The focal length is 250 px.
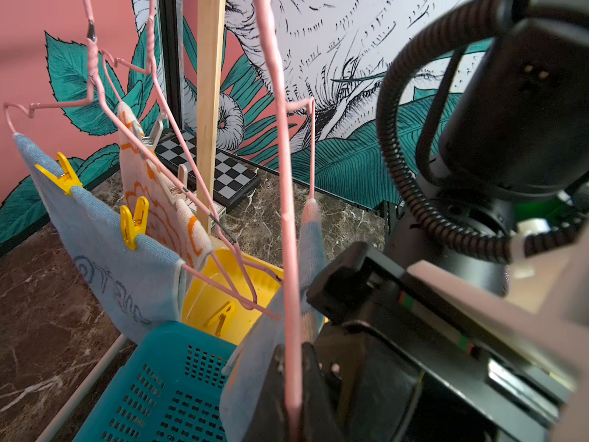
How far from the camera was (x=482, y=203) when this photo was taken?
0.120 m

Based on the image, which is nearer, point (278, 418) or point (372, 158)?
point (278, 418)

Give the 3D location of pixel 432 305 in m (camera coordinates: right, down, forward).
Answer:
(0.052, 0.030, 0.095)

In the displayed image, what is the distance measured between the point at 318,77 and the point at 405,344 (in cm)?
68.2

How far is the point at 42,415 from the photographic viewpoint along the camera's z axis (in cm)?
31.2

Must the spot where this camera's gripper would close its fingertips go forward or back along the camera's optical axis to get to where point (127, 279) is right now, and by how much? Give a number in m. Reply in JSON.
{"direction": "forward", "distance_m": 0.195}

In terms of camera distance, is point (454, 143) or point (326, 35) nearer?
point (454, 143)

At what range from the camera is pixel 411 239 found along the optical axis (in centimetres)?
12.8

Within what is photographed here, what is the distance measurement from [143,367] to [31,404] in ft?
0.532

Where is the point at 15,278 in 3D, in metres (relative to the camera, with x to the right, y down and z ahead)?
(-0.458, 0.088, 0.395)

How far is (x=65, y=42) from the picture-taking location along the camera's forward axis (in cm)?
43.6

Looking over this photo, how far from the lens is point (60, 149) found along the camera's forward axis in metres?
0.491

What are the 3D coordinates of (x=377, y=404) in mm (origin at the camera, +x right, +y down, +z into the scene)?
(26, 53, 79)

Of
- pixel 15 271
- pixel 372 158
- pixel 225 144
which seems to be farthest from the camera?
pixel 225 144

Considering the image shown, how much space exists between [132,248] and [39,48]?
1.394ft

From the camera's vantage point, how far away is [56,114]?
0.461 meters

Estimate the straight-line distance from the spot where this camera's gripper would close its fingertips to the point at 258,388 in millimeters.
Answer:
84

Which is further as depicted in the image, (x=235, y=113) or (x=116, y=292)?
(x=235, y=113)

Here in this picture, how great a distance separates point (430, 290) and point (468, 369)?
0.026 meters

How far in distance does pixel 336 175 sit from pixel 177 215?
59.9 centimetres

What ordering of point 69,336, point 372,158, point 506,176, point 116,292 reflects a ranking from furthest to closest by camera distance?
point 372,158
point 69,336
point 116,292
point 506,176

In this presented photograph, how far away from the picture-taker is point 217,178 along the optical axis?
635 mm

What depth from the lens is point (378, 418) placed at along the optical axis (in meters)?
0.078

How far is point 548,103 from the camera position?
8.2 centimetres

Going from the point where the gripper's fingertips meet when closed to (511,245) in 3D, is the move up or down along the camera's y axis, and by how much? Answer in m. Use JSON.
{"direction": "up", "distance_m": 0.040}

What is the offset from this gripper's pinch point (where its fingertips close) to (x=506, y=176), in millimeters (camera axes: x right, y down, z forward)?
(89, -65, 6)

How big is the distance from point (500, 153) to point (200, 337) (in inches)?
13.59
